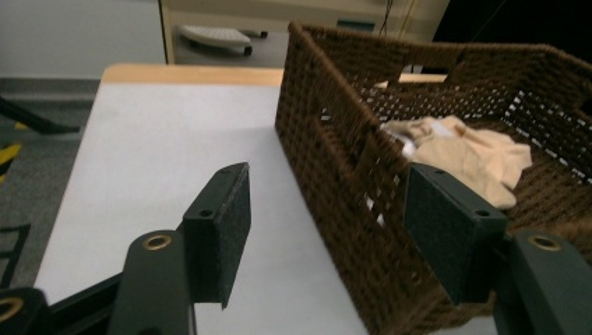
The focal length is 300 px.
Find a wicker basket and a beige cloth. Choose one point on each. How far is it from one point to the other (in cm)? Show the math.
Wicker basket: at (514, 88), depth ≈ 44.8 cm
Beige cloth: at (478, 155), depth ≈ 34.5 cm
Offset across the image ≈ 15.7 cm
Depth offset = 44.8 - 34.5 = 10.3 cm
Straight-line distance = √(offset across the image² + depth offset²) = √(15.7² + 10.3²) = 18.8 cm
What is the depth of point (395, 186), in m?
0.175
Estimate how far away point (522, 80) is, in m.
0.439
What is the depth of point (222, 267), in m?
0.073
